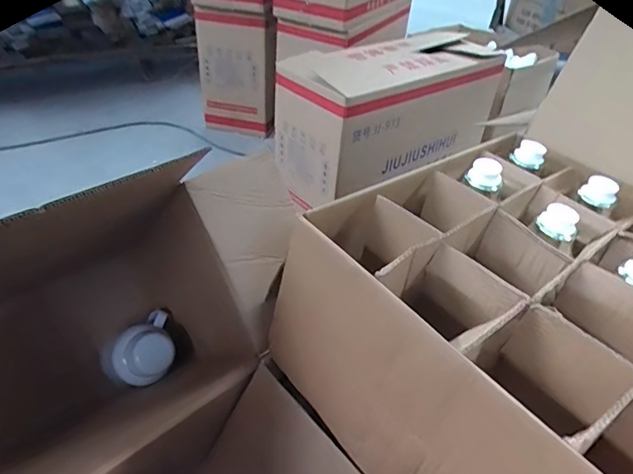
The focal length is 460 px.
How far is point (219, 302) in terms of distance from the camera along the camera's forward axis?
1218 mm

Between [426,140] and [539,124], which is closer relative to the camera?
[539,124]

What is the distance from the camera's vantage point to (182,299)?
1160 mm

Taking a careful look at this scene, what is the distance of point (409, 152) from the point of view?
61.47 inches

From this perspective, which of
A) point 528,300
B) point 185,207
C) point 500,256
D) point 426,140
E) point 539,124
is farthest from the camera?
point 426,140

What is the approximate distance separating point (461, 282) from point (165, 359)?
2.070 ft

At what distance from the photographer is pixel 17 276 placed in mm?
888

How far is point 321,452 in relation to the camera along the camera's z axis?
0.553 meters

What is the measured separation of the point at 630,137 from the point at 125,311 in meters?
1.066

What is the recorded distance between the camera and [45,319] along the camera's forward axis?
1.020 metres

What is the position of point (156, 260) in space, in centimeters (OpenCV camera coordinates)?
(-35.1, 5.2, 101.4)

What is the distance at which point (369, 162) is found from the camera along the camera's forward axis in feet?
4.751

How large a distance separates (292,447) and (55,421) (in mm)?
653

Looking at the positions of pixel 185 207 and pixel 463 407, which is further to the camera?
pixel 185 207

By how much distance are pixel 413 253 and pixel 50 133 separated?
6.847 feet

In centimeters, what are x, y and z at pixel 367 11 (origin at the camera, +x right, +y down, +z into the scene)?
(22.6, -100.0, 205.2)

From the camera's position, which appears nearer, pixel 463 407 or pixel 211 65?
pixel 463 407

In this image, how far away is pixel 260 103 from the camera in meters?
2.386

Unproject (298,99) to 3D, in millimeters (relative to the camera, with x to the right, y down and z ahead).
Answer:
(-51, -391, 1322)

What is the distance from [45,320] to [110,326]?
0.146 m

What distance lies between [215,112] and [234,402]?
1.787 meters

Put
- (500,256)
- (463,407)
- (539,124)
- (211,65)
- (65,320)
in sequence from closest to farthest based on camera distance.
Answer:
1. (463,407)
2. (500,256)
3. (539,124)
4. (65,320)
5. (211,65)

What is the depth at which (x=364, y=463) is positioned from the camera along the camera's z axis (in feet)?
1.760
